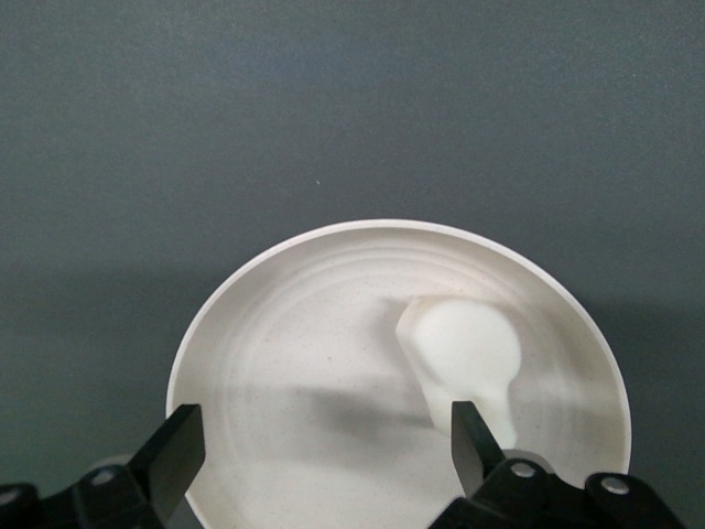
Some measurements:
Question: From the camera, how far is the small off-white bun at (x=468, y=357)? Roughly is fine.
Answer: 19 centimetres

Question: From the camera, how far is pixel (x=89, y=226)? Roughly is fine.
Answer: 21 centimetres

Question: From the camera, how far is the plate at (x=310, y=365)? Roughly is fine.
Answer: 20 centimetres

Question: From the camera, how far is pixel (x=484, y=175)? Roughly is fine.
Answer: 18 centimetres

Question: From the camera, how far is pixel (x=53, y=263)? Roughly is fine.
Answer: 21 centimetres

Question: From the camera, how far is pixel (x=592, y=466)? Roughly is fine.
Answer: 19 centimetres

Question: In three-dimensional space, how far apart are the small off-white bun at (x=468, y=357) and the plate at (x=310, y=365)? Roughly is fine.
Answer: 7 centimetres

